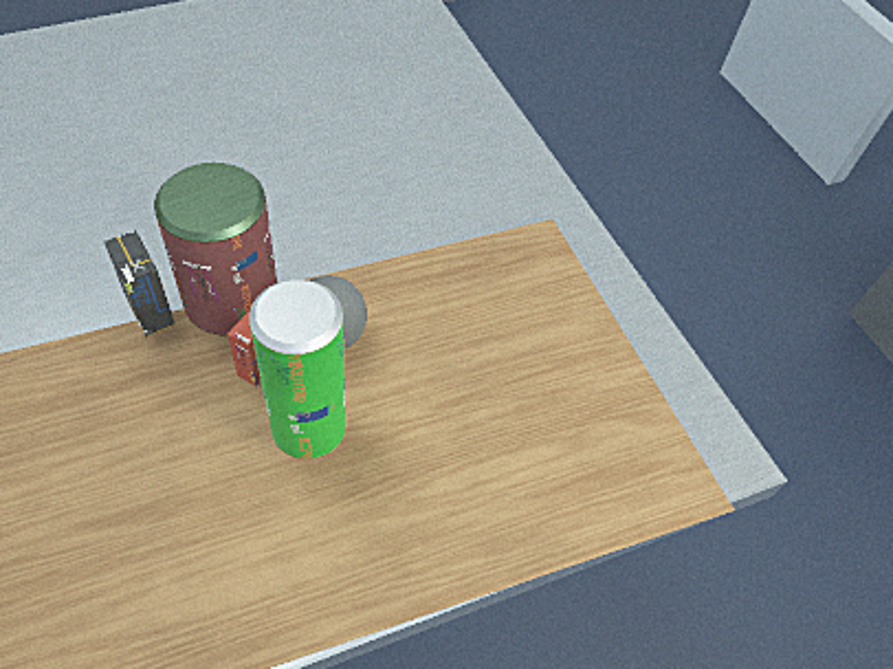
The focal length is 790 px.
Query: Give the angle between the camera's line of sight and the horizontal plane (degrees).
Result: Around 53°
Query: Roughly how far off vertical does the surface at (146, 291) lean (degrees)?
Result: Around 0°
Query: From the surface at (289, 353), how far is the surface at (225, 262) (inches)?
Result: Around 5.0in
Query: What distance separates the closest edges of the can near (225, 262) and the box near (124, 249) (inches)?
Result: Around 0.4in
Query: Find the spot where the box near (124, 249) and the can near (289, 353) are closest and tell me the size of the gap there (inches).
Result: Around 4.4in
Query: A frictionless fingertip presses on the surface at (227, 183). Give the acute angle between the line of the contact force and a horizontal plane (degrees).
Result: Around 90°
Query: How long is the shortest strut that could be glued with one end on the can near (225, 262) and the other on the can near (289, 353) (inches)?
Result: Around 2.7in
